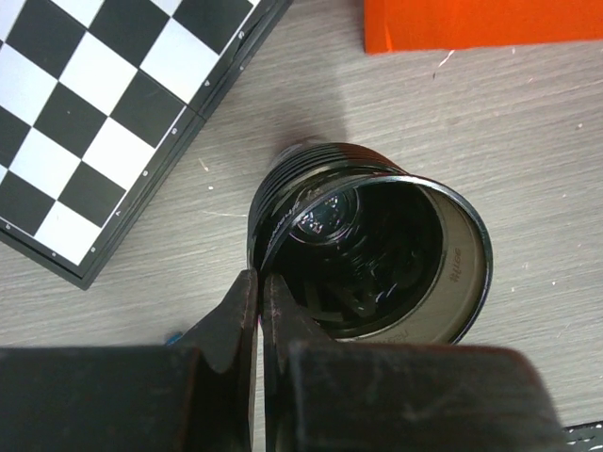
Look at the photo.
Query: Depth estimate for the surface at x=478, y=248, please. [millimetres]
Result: 159mm.
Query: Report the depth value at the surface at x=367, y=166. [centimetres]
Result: 15.9cm.
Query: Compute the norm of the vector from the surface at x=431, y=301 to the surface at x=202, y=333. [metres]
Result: 0.120m.
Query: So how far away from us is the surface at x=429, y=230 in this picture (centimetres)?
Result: 18.1cm.
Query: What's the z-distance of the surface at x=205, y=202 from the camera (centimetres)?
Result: 30.1cm.
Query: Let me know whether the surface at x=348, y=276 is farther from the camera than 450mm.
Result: No.
